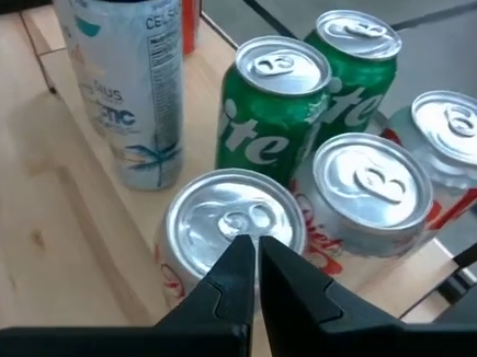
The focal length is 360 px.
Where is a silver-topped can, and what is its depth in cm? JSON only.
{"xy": [233, 203], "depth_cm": 13.6}
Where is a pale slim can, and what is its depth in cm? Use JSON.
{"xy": [359, 186], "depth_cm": 15.7}
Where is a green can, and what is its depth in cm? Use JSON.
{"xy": [279, 73], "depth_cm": 19.4}
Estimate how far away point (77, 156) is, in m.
0.362
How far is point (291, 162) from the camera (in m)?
0.222
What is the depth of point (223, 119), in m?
0.218
